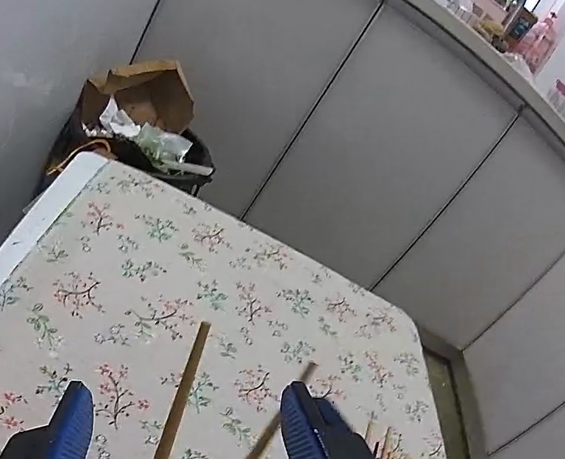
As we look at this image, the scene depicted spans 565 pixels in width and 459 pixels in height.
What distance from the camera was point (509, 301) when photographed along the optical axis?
47.63 inches

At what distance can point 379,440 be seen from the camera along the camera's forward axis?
490 mm

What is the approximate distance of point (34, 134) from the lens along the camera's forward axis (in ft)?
1.945

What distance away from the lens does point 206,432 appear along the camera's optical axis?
0.371 metres

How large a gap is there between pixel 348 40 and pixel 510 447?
1.016 m

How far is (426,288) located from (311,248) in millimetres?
345

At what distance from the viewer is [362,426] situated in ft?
1.606

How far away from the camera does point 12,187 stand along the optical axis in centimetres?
60.3

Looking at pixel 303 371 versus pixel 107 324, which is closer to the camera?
pixel 107 324

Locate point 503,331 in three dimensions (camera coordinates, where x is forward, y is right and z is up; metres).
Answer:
(1.198, 0.661, -0.271)

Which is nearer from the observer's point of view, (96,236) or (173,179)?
(96,236)

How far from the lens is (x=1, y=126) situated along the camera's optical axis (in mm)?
473

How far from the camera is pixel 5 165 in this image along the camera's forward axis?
54.1 centimetres

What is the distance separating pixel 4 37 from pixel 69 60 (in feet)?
0.715

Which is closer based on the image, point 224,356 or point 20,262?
point 20,262

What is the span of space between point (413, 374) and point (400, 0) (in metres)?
0.709

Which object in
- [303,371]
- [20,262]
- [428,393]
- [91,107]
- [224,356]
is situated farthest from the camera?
[91,107]

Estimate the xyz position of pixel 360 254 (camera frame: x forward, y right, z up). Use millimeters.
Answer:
(1155, 200, -61)

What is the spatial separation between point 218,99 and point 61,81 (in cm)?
41.3

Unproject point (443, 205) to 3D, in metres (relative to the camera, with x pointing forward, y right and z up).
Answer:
(1.070, 0.399, 0.065)

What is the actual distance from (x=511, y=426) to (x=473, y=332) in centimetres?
34.1

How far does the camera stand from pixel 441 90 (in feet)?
3.045

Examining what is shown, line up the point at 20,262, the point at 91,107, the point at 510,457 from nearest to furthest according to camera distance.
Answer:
the point at 20,262, the point at 91,107, the point at 510,457
